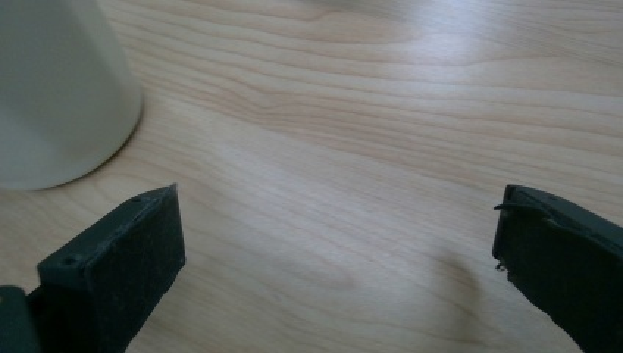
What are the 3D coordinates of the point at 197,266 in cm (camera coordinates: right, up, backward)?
(-3.8, -3.1, -10.8)

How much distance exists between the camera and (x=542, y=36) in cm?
15.8

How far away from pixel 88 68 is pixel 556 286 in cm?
14.4

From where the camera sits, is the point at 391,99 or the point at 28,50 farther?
the point at 391,99

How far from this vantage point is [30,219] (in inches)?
4.64

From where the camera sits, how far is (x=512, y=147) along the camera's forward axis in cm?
12.7

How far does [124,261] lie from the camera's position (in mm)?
62

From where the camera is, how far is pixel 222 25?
168mm

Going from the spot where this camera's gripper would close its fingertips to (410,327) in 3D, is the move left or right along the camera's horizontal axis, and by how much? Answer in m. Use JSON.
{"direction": "right", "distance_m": 0.022}

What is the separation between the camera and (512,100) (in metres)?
0.14

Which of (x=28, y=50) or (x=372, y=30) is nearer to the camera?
(x=28, y=50)

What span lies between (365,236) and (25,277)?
0.380 feet

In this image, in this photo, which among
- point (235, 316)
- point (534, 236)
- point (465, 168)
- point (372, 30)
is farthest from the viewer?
point (372, 30)

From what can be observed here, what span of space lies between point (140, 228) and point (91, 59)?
73 millimetres

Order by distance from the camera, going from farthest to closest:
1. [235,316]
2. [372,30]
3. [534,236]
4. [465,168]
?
[372,30] > [465,168] > [235,316] > [534,236]

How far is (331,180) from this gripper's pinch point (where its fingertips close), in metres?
0.01

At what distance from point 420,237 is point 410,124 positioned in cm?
4.9

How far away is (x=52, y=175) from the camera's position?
11.7 cm

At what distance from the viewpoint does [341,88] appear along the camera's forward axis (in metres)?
0.14

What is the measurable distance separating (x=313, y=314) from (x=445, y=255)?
48 millimetres

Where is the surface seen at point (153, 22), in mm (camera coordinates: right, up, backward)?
(-85, 83, -172)

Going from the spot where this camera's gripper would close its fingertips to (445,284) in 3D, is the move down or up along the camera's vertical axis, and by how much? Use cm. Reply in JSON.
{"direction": "down", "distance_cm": 2.9}

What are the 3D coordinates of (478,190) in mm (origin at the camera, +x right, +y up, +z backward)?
(63, -5, -119)

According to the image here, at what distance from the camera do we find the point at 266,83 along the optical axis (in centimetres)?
14.8

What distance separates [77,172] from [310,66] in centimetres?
10.7

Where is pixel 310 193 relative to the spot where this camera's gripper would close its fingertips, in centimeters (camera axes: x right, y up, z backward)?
(-0.9, 0.0, -0.8)
